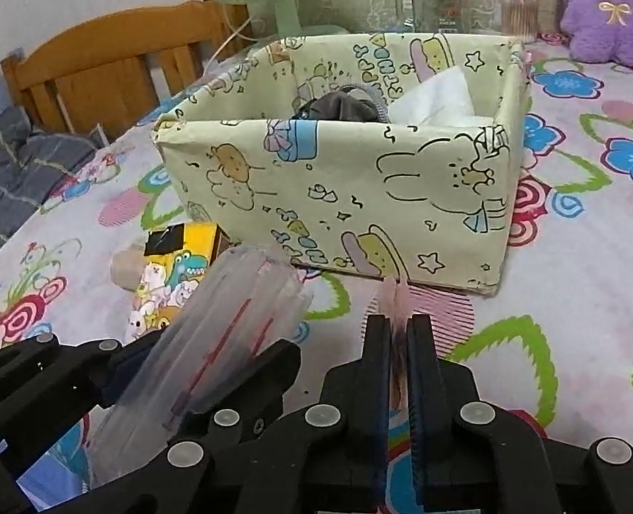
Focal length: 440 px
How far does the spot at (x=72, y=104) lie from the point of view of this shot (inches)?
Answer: 42 inches
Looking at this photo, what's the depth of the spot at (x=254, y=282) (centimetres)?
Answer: 15 centimetres
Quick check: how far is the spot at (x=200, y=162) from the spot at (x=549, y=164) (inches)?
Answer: 10 inches
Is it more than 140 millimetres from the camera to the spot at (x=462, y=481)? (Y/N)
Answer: N
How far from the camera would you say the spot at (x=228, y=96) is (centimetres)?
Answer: 28 centimetres
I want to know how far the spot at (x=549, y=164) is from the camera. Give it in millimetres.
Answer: 294 millimetres
